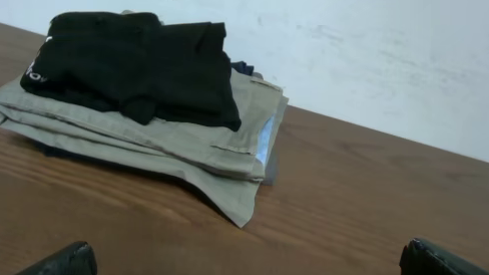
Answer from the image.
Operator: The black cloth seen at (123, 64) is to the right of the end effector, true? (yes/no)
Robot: no
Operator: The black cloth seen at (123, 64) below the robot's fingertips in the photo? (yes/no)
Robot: no
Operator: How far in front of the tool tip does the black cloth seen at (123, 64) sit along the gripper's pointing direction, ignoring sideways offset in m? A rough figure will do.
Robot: 0.25
